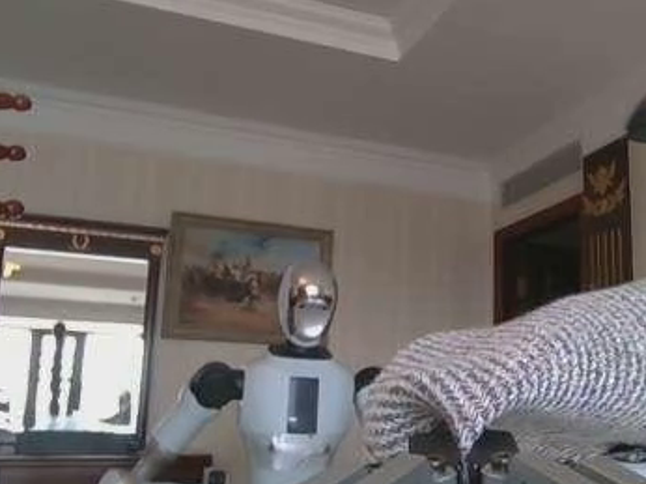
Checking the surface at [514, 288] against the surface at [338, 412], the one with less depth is the surface at [338, 412].
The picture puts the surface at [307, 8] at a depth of 2.98 m.
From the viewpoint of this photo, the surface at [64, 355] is 3.38 m away.
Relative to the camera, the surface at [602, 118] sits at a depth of 3.27 m.
